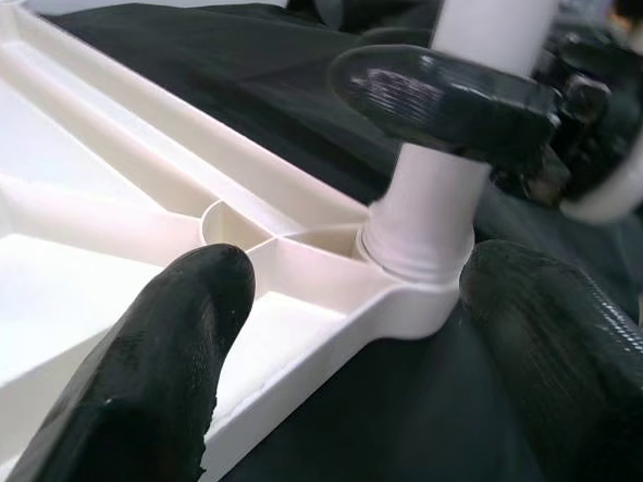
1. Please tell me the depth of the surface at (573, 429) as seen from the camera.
Approx. 6.3 cm
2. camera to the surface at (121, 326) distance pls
Approx. 6.6 cm
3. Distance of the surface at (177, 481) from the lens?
Approx. 6.4 cm
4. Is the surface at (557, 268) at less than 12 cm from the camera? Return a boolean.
True
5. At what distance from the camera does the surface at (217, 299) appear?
Approx. 8.1 cm
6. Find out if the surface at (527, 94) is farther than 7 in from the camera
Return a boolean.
False
